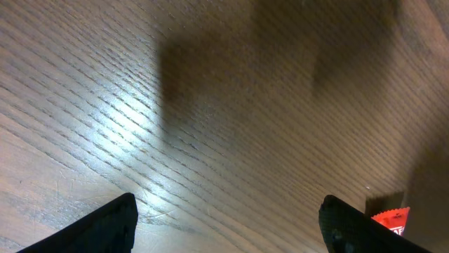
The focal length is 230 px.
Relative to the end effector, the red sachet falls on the right.
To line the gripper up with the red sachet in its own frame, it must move 3 inches down.
